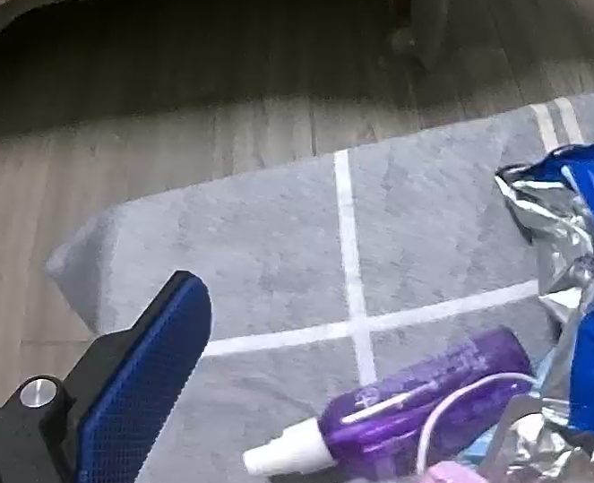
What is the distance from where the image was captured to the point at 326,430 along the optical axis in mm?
224

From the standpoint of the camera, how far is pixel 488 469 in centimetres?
19.3

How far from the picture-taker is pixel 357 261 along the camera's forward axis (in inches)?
10.96

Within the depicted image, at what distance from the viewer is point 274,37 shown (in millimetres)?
689

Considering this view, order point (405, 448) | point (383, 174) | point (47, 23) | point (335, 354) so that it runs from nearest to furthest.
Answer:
point (405, 448) < point (335, 354) < point (383, 174) < point (47, 23)

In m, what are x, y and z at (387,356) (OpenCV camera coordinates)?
(0.040, 0.055, 0.255)

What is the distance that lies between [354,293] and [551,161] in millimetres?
118

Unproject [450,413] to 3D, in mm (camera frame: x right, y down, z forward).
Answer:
(56, 70, 206)

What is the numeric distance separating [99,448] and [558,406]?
0.174m

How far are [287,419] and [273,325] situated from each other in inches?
1.88

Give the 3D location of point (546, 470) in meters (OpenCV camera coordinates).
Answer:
(0.088, 0.093, 0.186)

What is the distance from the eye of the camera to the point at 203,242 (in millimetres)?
302

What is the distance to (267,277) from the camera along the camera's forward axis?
0.937 feet

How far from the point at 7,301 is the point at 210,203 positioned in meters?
0.438

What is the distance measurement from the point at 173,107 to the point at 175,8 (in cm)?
19.9

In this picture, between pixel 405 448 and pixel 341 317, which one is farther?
pixel 341 317

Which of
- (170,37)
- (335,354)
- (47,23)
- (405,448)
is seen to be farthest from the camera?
(47,23)

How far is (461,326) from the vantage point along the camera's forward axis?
252 millimetres

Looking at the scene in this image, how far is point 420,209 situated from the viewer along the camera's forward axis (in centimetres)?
28.1

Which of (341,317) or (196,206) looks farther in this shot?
(196,206)

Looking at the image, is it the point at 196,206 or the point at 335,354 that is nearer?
the point at 335,354

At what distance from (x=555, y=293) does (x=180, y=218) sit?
8.01 inches

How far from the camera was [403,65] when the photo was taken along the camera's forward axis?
2.041 feet
